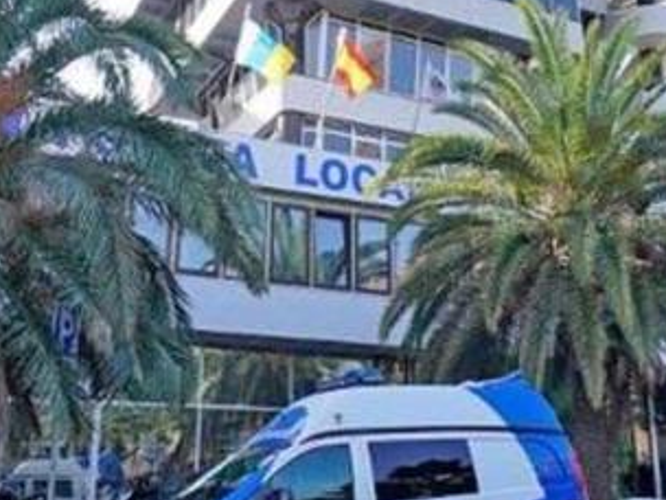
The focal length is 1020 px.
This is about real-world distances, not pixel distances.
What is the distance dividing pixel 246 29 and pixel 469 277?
951cm

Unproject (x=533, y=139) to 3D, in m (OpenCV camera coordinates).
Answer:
(3.35, -1.85, 16.76)

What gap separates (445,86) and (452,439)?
2046 cm

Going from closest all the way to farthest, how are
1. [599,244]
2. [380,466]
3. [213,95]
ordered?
[380,466], [599,244], [213,95]

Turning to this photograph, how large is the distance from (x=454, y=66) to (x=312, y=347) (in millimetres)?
12712

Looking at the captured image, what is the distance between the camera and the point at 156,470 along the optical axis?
20052mm

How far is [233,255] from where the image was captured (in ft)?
41.4

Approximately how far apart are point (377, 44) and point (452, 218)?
1391 cm

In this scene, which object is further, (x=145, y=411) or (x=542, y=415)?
(x=145, y=411)

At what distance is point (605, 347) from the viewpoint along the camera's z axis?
15.3 m

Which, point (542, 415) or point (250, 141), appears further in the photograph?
point (250, 141)

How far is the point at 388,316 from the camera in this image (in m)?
17.8

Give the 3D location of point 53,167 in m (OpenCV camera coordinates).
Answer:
(-3.19, -0.97, 11.98)

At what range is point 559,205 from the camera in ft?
54.9

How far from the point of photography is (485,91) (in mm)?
17509

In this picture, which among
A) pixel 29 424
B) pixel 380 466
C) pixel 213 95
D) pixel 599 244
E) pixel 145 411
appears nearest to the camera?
pixel 380 466

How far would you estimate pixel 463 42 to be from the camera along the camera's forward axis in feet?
59.0

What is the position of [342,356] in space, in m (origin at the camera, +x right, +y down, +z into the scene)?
(0.25, 2.27, 22.63)

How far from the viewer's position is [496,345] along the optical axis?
17365 millimetres

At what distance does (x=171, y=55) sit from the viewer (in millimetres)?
12134

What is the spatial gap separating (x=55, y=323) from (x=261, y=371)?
1007 cm

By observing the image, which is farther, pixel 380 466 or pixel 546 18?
pixel 546 18

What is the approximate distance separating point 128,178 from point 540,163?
7193 mm
